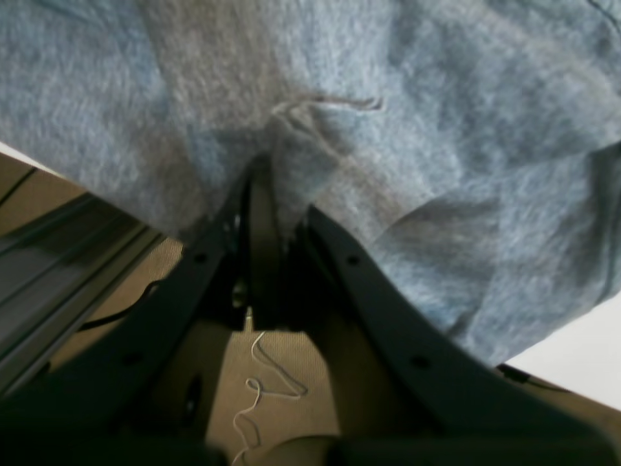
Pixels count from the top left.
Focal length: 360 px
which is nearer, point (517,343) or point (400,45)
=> point (400,45)
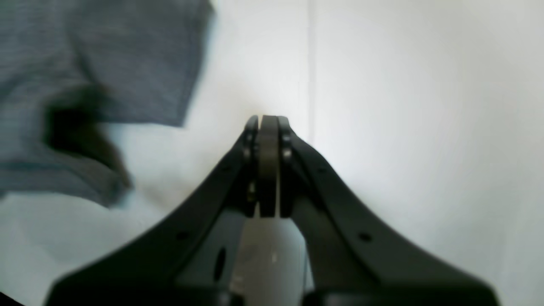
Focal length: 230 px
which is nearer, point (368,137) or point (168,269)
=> point (168,269)
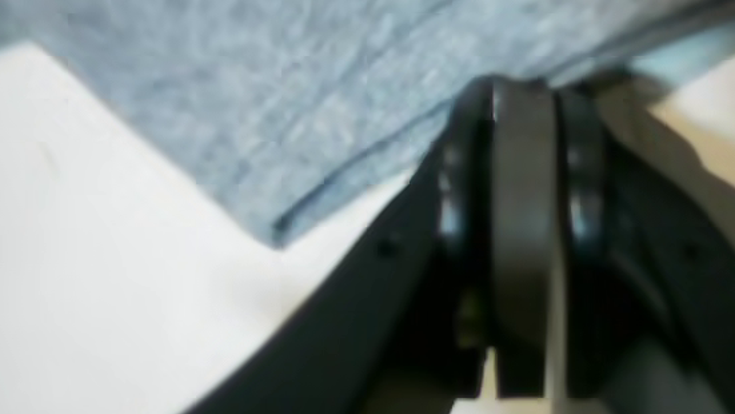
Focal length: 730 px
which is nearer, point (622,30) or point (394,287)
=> point (394,287)
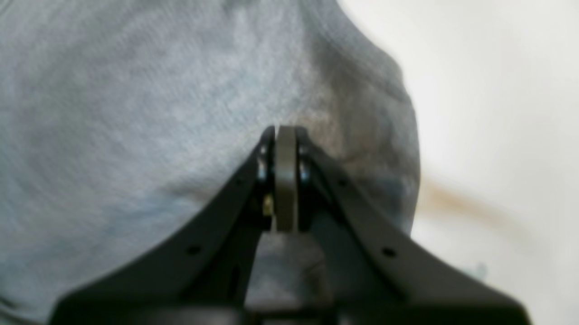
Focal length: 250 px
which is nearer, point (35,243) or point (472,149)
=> point (472,149)
